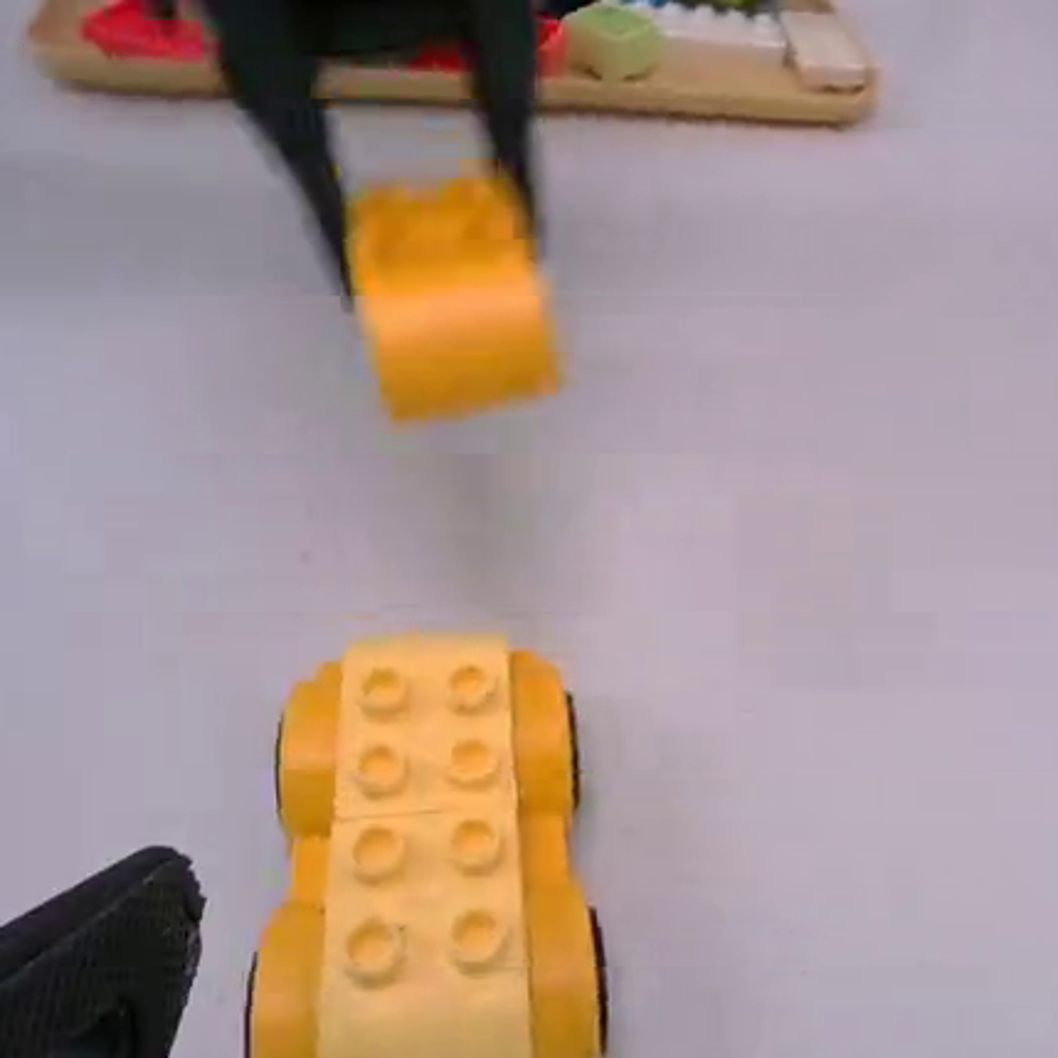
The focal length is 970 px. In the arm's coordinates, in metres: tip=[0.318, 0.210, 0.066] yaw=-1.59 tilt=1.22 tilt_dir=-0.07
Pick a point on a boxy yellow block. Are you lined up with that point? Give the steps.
Boxy yellow block: at (450, 292)
Going straight down, the gripper lands: below the image
Error right in the image ≈ -0.038 m
Error up in the image ≈ 0.110 m
Image right, in the arm's axes = (cos(yaw), sin(yaw)) = (cos(-1.59), sin(-1.59)) = (-0.019, -1.000)
Image up, in the arm's axes = (-sin(yaw), cos(yaw)) = (1.000, -0.019)
Move = error right * image right + error up * image up = -0.038 * (-0.019, -1.000) + 0.110 * (1.000, -0.019) = (0.111, 0.036) m
Goal = tip + move = (0.318, 0.210) + (0.111, 0.036) = (0.429, 0.246) m
Length of the move = sqrt(0.111^2 + 0.036^2) = 0.117 m
Lined up (within 0.02 m)? 0.117 >= 0.02, so no
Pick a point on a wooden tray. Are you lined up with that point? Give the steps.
Wooden tray: at (750, 94)
Going straight down, the gripper lands: below the image
Error right in the image ≈ 0.051 m
Error up in the image ≈ 0.412 m
Image right, in the arm's axes = (cos(yaw), sin(yaw)) = (cos(-1.59), sin(-1.59)) = (-0.019, -1.000)
Image up, in the arm's axes = (-sin(yaw), cos(yaw)) = (1.000, -0.019)
Move = error right * image right + error up * image up = 0.051 * (-0.019, -1.000) + 0.412 * (1.000, -0.019) = (0.411, -0.059) m
Goal = tip + move = (0.318, 0.210) + (0.411, -0.059) = (0.729, 0.151) m
Length of the move = sqrt(0.411^2 + (-0.059)^2) = 0.415 m
Lined up (within 0.02 m)? 0.415 >= 0.02, so no
